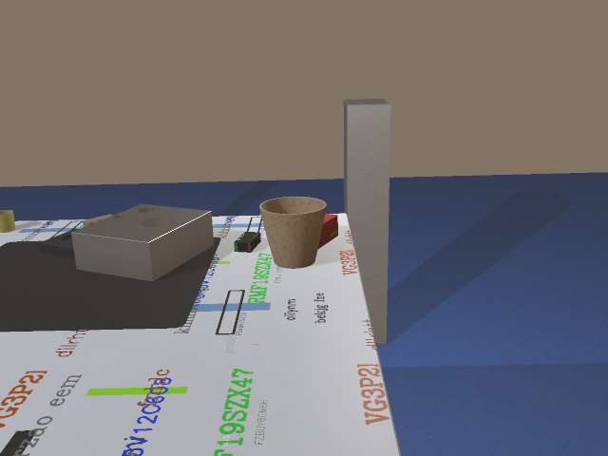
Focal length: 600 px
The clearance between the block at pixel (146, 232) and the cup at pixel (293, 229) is 11 cm.
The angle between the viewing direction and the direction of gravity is 72°.
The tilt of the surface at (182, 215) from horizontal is 0°.
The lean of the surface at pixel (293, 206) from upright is 10°.
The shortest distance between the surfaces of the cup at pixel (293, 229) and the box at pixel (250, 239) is 4 cm.
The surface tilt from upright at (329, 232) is 0°.
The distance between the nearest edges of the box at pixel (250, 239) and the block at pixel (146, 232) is 5 cm.
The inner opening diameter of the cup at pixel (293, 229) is 9 cm.
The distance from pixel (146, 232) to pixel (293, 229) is 22 cm.
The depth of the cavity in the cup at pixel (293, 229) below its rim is 8 cm.
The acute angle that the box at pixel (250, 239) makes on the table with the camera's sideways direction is 77°.
